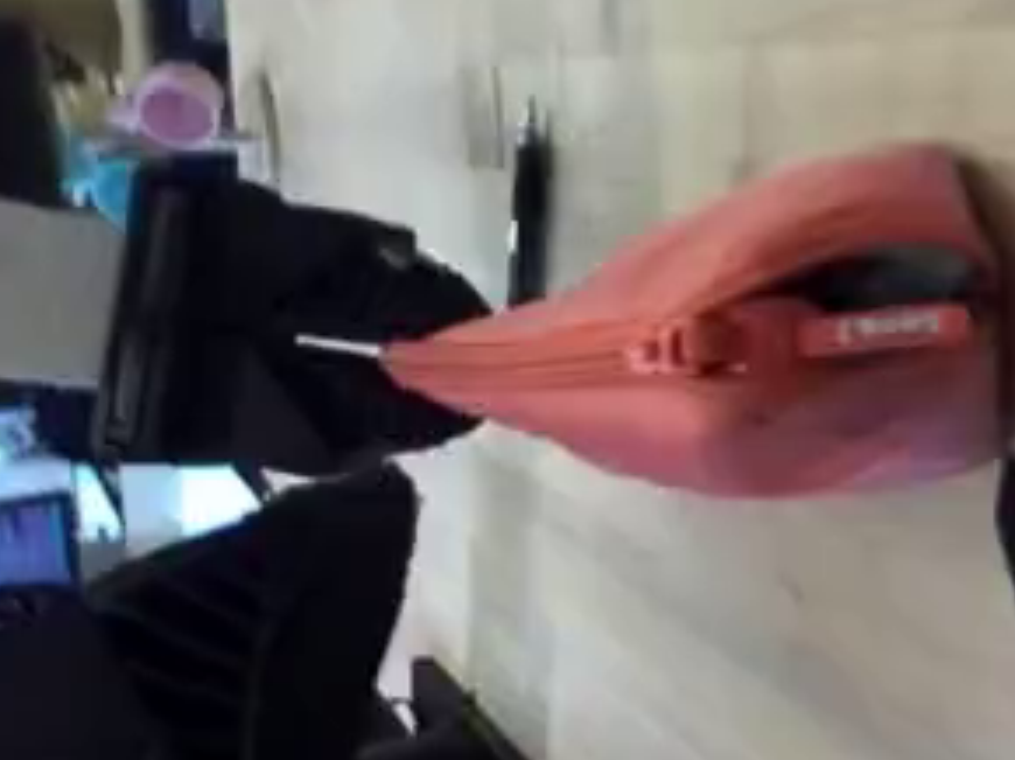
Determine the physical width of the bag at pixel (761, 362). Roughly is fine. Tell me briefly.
The bag at pixel (761, 362) is approximately 6 cm in width.
